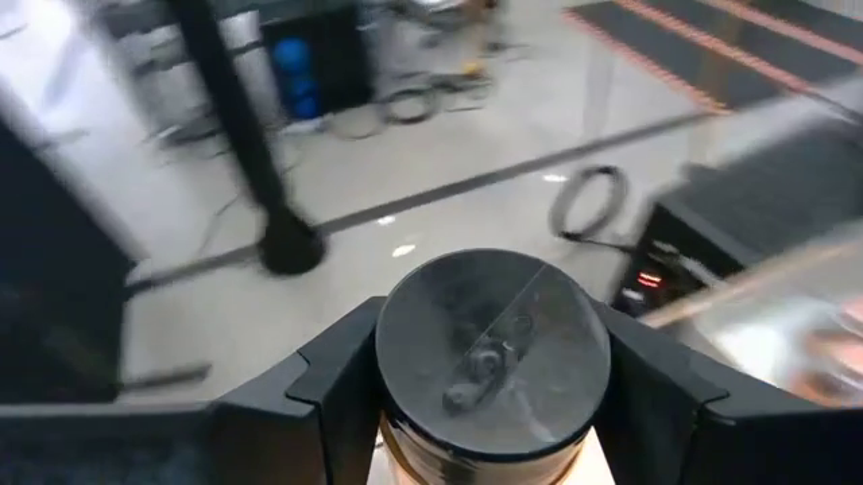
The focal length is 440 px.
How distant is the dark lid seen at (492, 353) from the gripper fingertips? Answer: Approx. 3.0 cm
